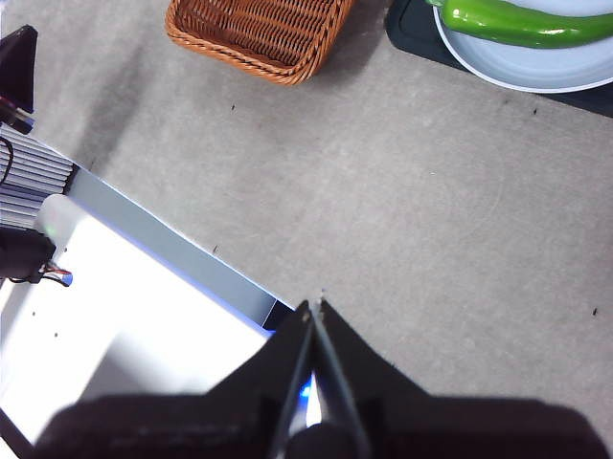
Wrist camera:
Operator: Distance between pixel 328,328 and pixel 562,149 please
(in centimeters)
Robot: About 32.4 centimeters.
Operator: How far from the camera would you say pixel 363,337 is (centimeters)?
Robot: Maybe 39.0 centimeters.
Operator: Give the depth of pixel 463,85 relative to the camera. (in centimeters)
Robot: 38.7 centimeters, roughly.
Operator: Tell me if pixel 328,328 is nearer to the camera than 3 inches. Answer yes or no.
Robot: no
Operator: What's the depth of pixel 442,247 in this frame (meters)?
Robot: Around 0.374 meters.
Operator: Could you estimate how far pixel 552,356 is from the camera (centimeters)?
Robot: Estimated at 33.3 centimeters.
